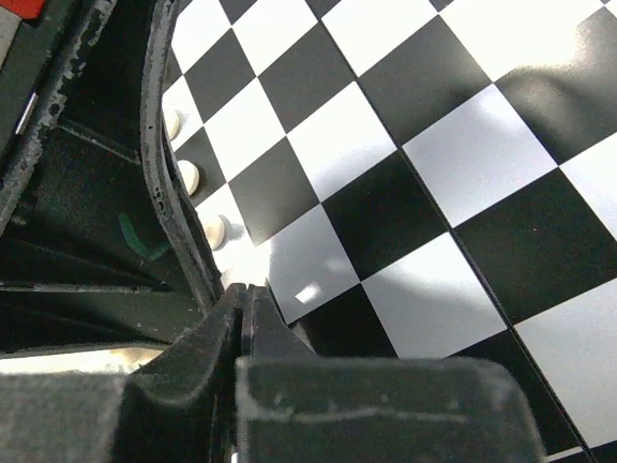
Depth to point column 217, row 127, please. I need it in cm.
19.4 centimetres

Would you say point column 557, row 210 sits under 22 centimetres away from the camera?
yes

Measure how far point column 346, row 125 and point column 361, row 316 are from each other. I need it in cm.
6.5 centimetres

